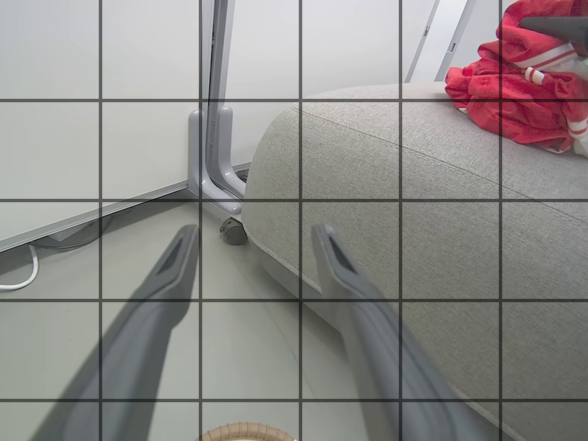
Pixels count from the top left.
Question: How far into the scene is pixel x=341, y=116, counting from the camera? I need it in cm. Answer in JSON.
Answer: {"value_cm": 36.8}

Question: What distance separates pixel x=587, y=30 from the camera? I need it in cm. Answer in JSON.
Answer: {"value_cm": 26.9}

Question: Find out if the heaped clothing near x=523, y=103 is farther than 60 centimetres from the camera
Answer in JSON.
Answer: {"value": false}

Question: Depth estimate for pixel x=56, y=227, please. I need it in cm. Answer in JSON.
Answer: {"value_cm": 47.2}

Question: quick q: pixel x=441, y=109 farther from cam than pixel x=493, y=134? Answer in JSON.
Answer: {"value": true}

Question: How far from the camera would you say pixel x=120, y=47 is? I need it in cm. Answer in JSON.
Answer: {"value_cm": 41.8}

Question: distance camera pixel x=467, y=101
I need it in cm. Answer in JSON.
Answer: {"value_cm": 37.4}

